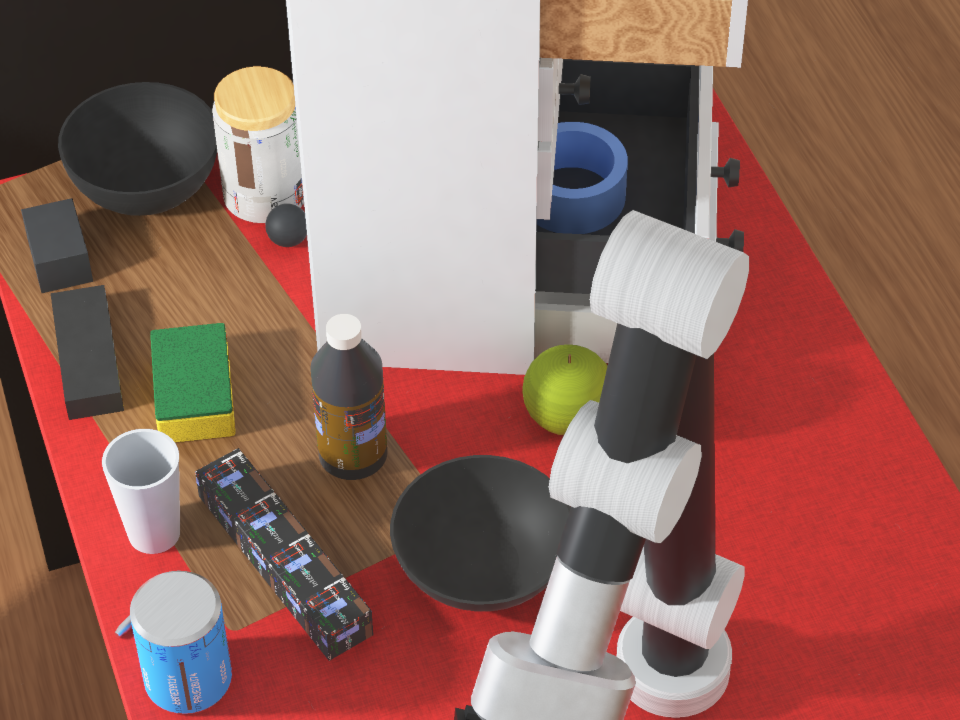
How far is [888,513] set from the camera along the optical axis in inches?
83.36

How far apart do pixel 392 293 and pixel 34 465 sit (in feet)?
3.268

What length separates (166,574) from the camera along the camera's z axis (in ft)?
6.381

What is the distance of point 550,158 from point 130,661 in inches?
21.98

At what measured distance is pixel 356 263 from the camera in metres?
2.125

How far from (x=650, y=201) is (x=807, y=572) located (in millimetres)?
386

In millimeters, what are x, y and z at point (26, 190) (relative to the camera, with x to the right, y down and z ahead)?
(-456, -170, 2385)

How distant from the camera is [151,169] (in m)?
2.397

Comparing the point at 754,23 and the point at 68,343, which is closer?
the point at 68,343

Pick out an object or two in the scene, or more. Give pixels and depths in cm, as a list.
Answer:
- cup (145, 487): 200.7 cm
- block (57, 245): 227.7 cm

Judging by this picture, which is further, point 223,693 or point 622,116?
point 622,116

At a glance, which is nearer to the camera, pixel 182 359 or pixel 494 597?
pixel 494 597

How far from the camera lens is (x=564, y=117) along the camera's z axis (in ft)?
7.535

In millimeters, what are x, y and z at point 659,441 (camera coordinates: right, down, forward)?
(119, 54, 1572)

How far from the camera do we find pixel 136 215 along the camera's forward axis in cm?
233.7

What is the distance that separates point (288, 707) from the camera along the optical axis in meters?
1.990

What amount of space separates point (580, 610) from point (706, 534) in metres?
0.213

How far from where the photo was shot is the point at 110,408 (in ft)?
7.192
